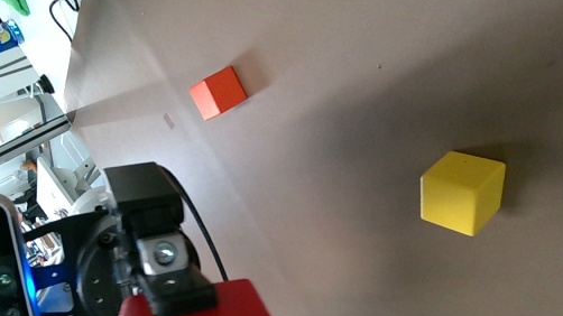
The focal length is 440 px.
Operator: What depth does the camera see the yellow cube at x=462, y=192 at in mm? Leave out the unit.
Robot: 338
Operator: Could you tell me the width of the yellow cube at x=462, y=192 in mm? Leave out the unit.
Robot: 69
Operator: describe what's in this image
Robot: A wrist camera view of a plain brownish-grey surface with a yellow block and a smaller-looking orange-red block on it, part of the gripper at the lower left, and a cluttered background along the left edge.
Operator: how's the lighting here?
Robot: Uneven, with soft shadows and a bright left edge
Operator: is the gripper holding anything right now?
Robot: No, it doesn't appear to be holding anything, and both blocks are clear of it.
